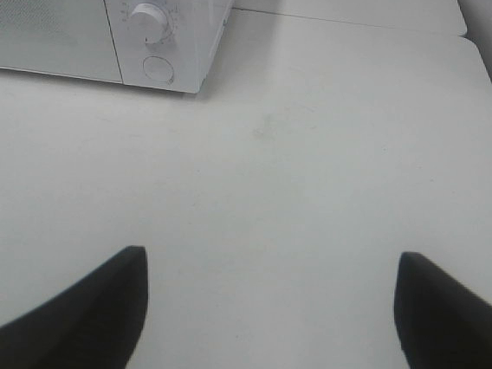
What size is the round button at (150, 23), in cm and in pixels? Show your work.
True size ≈ 3.9 cm
Endpoints: (150, 3), (150, 43)
Size in pixels = 43 − 3 = 40 px
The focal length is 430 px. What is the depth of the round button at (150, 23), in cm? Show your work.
Distance from the camera = focal length × true size ÷ size in pixels = 430 × 3.9 ÷ 40 = 41.9 cm
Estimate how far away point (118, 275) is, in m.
0.09
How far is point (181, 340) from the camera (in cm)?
33.7
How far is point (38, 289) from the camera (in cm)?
35.7
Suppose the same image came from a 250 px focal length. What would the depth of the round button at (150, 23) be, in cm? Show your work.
Distance from the camera = focal length × true size ÷ size in pixels = 250 × 3.9 ÷ 40 = 24.4 cm
